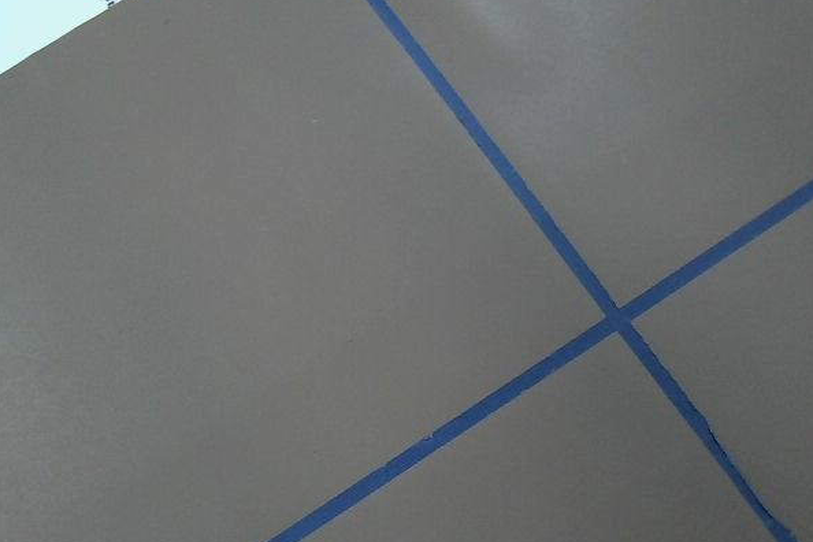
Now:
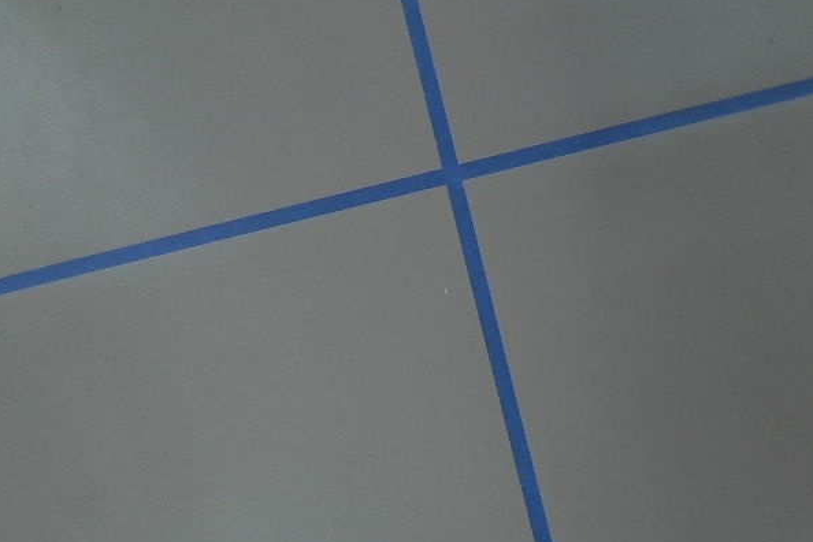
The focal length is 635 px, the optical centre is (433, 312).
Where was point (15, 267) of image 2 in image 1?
out of view
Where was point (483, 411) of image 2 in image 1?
out of view
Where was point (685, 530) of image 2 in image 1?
out of view
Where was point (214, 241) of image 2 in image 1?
out of view
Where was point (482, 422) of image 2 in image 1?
out of view
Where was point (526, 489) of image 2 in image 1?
out of view
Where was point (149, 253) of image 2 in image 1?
out of view
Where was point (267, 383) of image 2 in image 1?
out of view
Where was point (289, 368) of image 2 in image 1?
out of view
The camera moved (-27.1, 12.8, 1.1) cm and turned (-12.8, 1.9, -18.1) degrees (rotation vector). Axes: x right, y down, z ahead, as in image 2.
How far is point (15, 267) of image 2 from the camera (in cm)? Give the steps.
In image 1: out of view, so can't triangulate
Depth: about 38.9 cm
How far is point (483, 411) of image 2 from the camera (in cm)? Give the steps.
In image 1: out of view, so can't triangulate
Depth: about 38.1 cm
